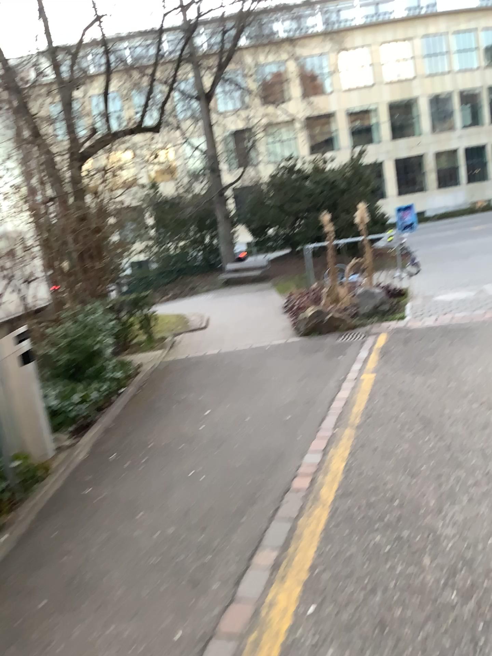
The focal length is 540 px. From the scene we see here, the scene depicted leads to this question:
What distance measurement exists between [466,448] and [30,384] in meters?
3.16

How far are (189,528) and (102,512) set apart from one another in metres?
0.66

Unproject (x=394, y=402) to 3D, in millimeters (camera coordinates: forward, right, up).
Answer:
(4473, 1234, -671)

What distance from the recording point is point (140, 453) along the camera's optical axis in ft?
14.0

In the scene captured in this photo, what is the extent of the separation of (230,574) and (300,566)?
32 centimetres

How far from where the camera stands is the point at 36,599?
2529 mm

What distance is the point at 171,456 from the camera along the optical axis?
4113 mm

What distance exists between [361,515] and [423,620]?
0.84m

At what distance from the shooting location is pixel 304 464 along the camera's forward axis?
11.8ft

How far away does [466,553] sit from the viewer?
7.73 feet

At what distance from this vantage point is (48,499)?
11.8ft

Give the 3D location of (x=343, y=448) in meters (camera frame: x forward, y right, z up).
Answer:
(3.75, 0.68, -0.88)

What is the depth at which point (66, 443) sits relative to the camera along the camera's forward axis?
4.44m

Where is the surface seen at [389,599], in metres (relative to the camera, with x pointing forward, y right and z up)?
(2.16, 0.57, -1.11)

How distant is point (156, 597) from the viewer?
242cm

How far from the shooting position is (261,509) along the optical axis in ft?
10.1
